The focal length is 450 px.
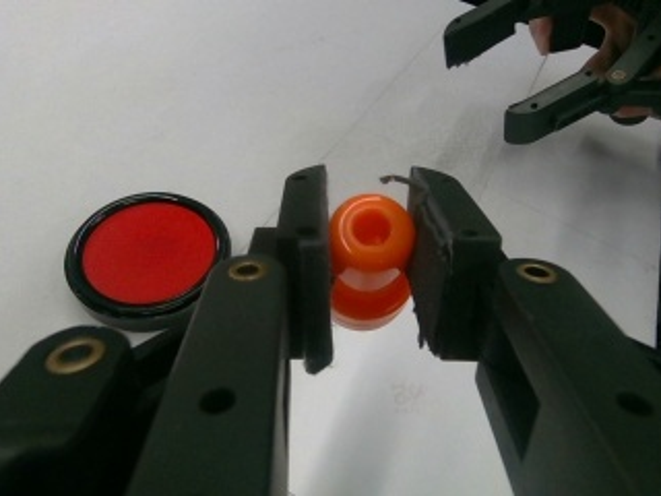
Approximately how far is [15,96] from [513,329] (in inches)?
11.95

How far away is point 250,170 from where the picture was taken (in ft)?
0.830

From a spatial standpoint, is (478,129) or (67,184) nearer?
(67,184)

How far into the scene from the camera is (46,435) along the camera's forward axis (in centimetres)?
4.8

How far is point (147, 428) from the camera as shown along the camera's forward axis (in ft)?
0.207

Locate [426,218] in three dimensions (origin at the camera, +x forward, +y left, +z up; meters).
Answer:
(0.097, -0.021, 0.006)

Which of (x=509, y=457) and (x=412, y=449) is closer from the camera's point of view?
(x=509, y=457)

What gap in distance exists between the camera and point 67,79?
278mm

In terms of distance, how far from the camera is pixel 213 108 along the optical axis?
0.924ft

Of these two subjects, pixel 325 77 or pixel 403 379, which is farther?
pixel 325 77

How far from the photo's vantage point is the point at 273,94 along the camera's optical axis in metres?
0.300

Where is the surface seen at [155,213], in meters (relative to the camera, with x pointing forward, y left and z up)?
(0.209, 0.081, 0.016)

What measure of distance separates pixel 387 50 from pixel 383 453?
302mm

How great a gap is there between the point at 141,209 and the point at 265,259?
0.496 ft

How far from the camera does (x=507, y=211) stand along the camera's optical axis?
0.863 ft

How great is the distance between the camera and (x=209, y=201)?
23.5cm

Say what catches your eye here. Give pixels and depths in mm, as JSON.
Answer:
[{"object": "small orange stamp", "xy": [370, 261], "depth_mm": 101}]

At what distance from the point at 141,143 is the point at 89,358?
8.62 inches
